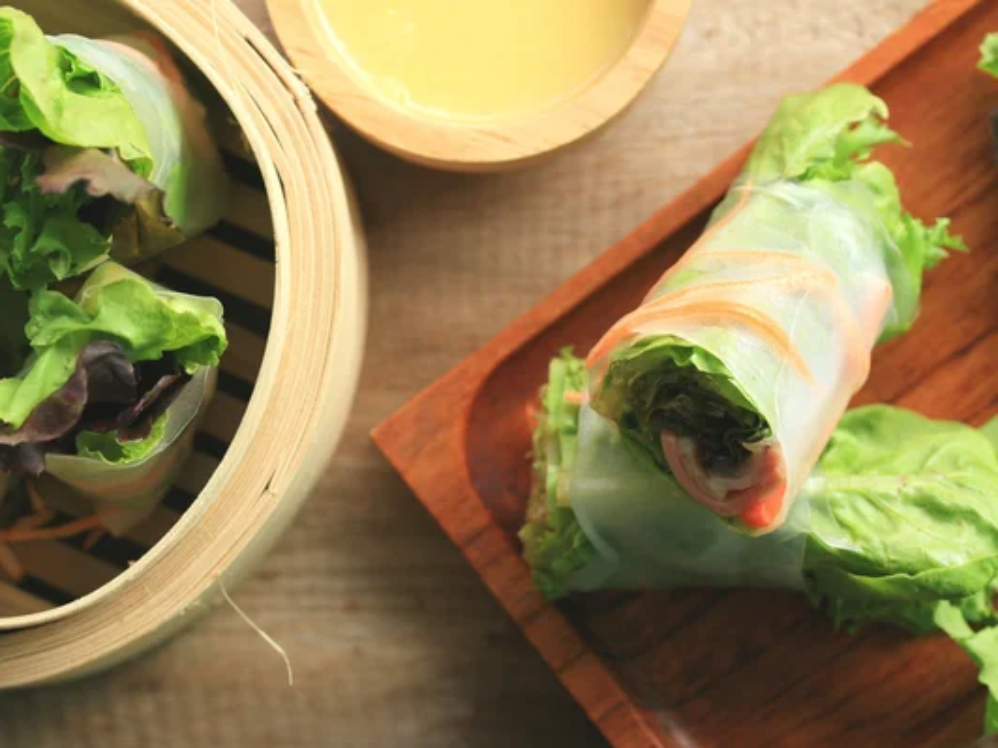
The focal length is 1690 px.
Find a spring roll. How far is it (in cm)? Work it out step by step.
Position in the image: (771, 314)
Edge pixels: (678, 482), (884, 107)
Size in the image = sqrt((884 - 678)**2 + (482 - 107)**2) = 428 px
Real size ~ 9.3 cm
Distance = focal length * real size / size in the image = 1690 * 9.3 / 428 = 36.7 cm
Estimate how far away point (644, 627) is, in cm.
40.7
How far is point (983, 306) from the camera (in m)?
0.409
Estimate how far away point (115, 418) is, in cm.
32.8
